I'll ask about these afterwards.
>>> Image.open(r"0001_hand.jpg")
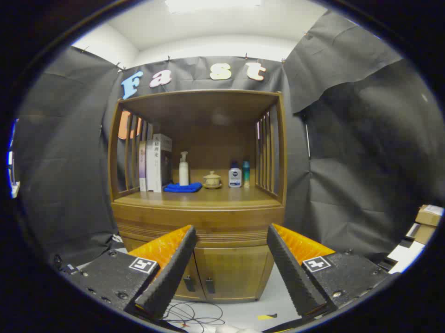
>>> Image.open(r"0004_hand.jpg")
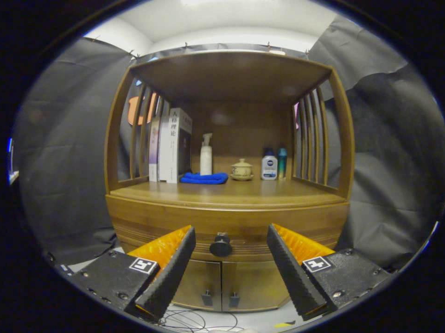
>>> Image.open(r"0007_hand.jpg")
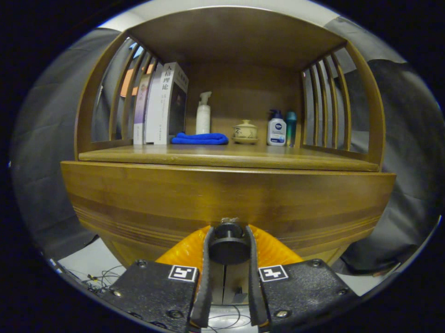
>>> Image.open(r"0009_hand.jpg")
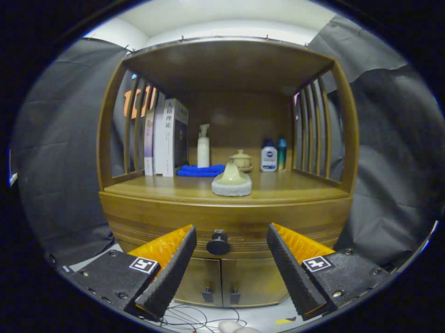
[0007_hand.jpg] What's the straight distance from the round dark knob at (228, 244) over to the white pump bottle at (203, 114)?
roughly 42.8 centimeters
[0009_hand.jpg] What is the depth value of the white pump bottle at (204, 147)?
Roughly 52.6 centimeters.
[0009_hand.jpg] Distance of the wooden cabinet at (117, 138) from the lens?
Around 93.3 centimeters.
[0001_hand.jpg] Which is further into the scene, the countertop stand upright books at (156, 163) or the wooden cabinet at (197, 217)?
The countertop stand upright books is the farther one.
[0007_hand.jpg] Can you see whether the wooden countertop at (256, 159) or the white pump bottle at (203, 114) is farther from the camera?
I'd go with the white pump bottle.
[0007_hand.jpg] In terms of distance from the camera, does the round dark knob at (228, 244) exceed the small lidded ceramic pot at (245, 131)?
No.
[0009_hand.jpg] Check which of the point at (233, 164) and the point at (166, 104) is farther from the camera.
The point at (166, 104).
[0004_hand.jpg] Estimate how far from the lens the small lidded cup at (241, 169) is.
The depth is 51.2 centimeters.
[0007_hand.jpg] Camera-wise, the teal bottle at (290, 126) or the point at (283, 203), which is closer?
The point at (283, 203), I think.
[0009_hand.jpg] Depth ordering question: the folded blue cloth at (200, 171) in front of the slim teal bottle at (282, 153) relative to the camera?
Yes.
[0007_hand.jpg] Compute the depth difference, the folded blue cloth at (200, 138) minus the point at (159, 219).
I'd say 20.6 centimeters.
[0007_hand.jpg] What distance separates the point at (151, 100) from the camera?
Roughly 31.7 centimeters from the viewpoint.
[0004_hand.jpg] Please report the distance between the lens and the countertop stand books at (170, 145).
Estimated at 43.5 centimeters.
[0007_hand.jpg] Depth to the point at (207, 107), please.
Maybe 43.6 centimeters.
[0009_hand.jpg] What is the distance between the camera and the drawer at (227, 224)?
I'd estimate 23.0 centimeters.
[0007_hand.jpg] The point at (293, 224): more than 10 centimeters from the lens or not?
Yes.
